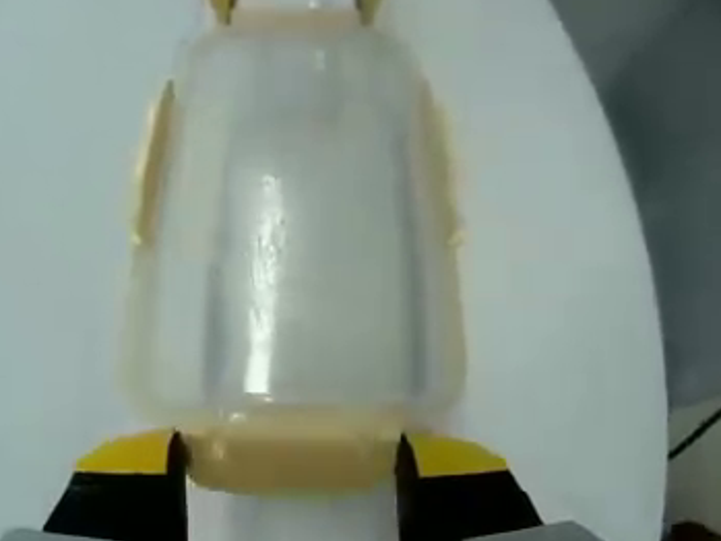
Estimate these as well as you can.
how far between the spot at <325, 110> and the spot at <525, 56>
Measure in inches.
about 7.4 inches
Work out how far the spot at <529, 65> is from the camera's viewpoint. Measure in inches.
about 11.4 inches
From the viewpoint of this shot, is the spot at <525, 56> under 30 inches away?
yes
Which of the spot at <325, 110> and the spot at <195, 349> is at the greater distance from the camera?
the spot at <325, 110>
